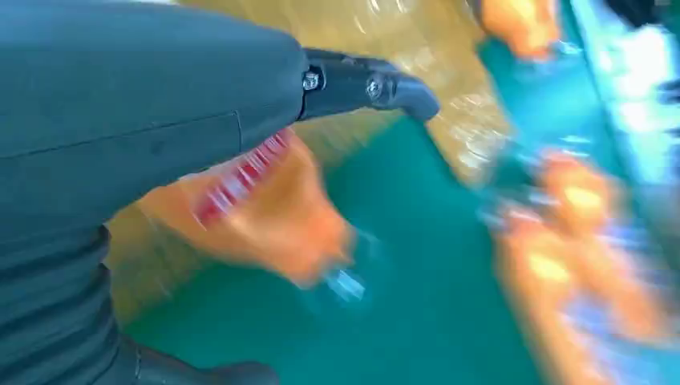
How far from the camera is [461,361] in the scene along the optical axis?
33.6cm

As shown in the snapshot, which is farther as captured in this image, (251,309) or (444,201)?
(444,201)

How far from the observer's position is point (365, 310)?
27.9cm

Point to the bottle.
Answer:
(257, 204)

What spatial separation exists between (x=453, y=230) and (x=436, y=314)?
85mm

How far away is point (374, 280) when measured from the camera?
0.288m

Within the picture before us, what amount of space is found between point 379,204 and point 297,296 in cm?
10.6

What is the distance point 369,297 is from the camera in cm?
28.2

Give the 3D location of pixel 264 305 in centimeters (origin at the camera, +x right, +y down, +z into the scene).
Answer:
(-5.5, 7.6, 23.4)

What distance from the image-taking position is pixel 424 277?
0.321 m

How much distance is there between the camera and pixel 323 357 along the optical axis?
0.253 meters

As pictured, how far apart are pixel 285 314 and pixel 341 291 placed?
4.9 centimetres

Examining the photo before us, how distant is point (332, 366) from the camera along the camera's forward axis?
0.256 m

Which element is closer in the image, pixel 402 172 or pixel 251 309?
pixel 251 309

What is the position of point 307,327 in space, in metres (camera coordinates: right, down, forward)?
(-0.028, 0.097, 0.249)

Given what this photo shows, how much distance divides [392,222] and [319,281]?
8.7 cm

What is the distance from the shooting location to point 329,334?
258 millimetres
